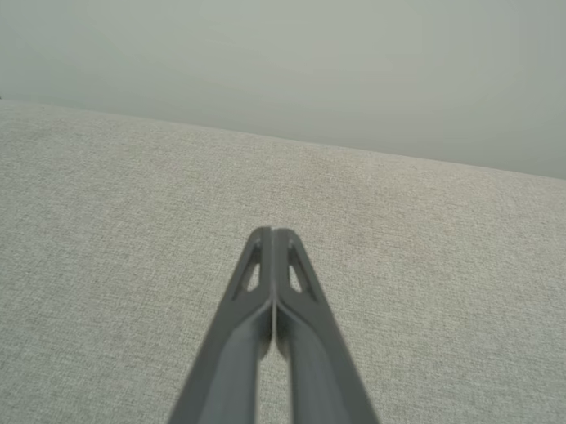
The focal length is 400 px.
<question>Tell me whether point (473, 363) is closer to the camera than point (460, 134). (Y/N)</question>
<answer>Y.</answer>
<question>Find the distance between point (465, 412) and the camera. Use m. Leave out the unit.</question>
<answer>0.215</answer>
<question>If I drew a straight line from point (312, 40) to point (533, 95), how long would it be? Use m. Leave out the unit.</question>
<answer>0.296</answer>
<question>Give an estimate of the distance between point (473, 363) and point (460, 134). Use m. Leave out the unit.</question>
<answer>0.420</answer>
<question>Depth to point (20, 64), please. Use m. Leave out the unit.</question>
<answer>0.650</answer>
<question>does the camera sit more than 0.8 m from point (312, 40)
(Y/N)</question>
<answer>N.</answer>
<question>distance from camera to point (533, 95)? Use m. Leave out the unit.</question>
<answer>0.532</answer>
